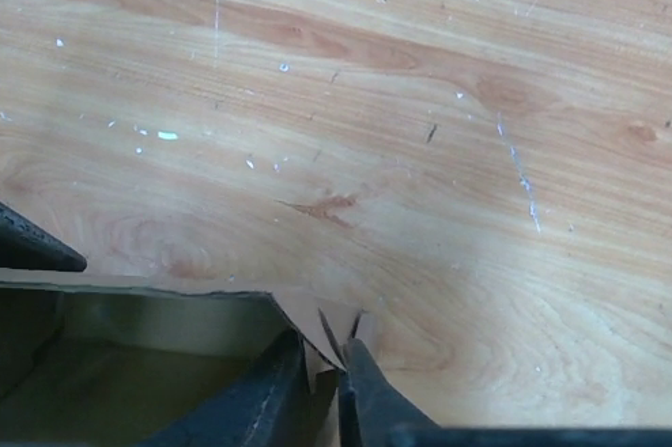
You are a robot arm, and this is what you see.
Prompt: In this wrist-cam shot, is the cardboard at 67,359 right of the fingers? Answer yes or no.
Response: no

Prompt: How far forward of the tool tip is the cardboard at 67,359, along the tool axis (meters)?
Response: 0.026 m

